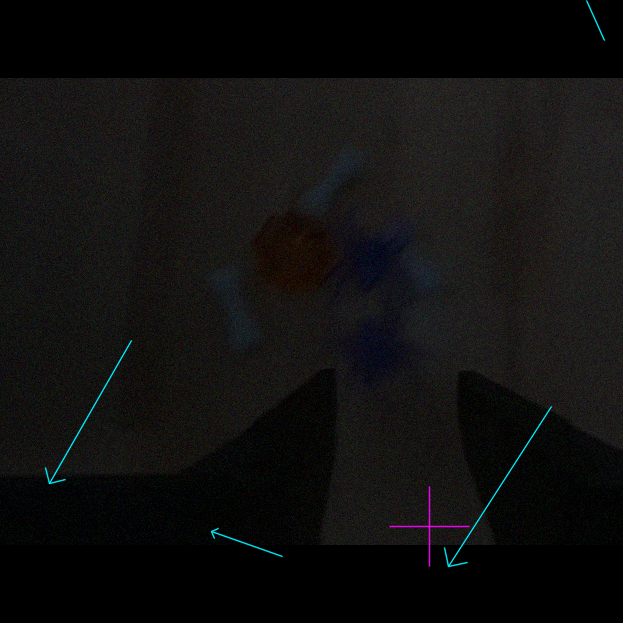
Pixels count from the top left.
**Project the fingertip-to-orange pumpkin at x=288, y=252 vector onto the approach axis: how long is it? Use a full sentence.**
The forward distance from the fingertips along the gripper's pointing direction to the orange pumpkin at x=288, y=252 is 2.7 centimeters.

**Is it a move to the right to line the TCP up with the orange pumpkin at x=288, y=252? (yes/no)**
No

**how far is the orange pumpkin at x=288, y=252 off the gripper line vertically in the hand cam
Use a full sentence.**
From the hand camera's perspective, the orange pumpkin at x=288, y=252 is offset from the gripper centerline by 3.0 centimeters up.

